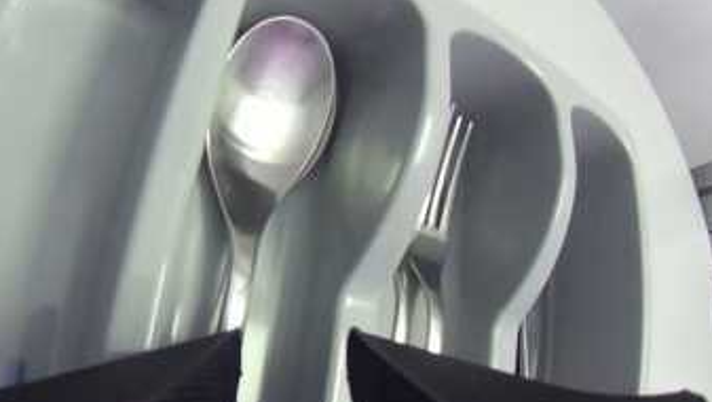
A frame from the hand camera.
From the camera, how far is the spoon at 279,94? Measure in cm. 14.7cm, roughly.
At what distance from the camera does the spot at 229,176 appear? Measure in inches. That's 5.6in.
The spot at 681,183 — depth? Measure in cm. 40.7cm from the camera.
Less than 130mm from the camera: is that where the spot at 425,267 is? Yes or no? no
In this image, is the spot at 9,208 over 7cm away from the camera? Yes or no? yes
